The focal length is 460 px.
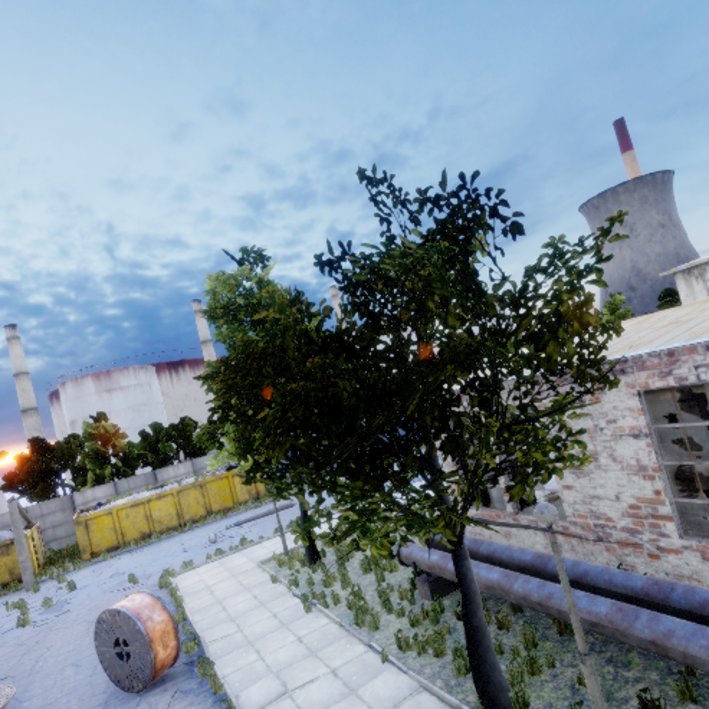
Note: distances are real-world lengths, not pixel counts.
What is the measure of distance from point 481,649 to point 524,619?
3.08m

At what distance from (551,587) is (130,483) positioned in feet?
111

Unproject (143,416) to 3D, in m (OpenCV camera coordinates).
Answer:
(-29.87, 8.82, 63.06)

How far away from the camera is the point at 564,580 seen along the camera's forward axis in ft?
21.3

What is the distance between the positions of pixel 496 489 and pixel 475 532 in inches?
62.5

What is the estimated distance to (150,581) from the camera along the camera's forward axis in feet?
62.7

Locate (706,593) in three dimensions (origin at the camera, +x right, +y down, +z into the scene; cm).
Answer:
(548, 375, 727)

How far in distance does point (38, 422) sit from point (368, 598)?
60757 millimetres

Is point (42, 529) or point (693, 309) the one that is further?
point (42, 529)

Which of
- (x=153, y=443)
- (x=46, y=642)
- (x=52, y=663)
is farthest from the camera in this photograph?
(x=153, y=443)

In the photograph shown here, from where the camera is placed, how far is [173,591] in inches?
653

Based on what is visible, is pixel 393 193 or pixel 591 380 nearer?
pixel 393 193

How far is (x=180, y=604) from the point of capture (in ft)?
49.1

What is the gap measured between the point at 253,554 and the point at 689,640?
1656 cm

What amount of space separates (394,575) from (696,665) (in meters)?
8.59

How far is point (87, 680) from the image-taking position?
11.6 metres

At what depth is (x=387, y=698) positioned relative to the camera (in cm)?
832

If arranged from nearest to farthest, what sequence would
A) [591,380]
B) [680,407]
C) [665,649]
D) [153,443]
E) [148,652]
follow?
[665,649] → [591,380] → [148,652] → [680,407] → [153,443]

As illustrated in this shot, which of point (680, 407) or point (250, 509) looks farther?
point (250, 509)

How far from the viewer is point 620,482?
10.4m

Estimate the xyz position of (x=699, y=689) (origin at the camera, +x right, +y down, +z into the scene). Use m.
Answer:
(5.24, 5.12, 7.02)

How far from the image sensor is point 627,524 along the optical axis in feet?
34.2

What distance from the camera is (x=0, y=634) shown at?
665 inches
